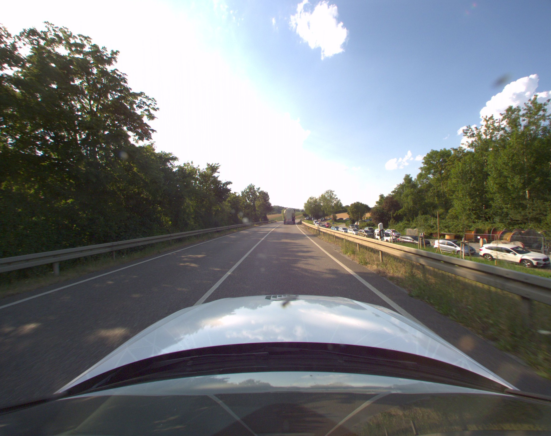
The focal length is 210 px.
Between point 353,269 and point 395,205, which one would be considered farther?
point 395,205

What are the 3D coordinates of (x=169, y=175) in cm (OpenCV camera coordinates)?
(-813, -300, 1527)

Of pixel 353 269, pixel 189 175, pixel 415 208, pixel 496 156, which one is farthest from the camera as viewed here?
pixel 415 208

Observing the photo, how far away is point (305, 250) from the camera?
10.4 m

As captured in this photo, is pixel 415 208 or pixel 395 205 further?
pixel 395 205

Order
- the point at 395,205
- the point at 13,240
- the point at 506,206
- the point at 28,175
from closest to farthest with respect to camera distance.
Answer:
the point at 13,240 → the point at 28,175 → the point at 506,206 → the point at 395,205

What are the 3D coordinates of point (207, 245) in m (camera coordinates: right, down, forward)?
(-4.35, 1.73, 12.46)

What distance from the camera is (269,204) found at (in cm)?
6904

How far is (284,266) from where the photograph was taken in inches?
265

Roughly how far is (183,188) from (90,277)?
40.3 feet

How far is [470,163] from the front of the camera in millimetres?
37329

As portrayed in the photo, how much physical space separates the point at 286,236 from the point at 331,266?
11943 millimetres

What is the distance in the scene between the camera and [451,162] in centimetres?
4197

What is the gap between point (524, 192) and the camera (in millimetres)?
28772

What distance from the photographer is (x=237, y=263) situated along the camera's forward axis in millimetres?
7309

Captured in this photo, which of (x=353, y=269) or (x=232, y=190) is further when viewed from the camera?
(x=232, y=190)

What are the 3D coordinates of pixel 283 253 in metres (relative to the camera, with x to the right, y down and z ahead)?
(0.19, 1.62, 9.24)

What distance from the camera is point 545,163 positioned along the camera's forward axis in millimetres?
28936

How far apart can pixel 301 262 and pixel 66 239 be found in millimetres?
9968

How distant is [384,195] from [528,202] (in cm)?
3484

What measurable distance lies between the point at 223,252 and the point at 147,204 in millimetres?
8607

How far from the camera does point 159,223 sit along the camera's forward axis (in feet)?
50.4

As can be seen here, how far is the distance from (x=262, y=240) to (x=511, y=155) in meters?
38.7
